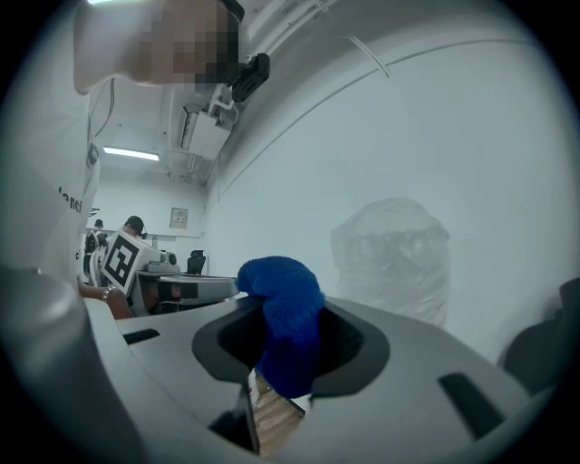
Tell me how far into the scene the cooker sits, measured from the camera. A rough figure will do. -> no cooker in this image
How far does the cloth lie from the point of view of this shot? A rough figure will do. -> 7 cm
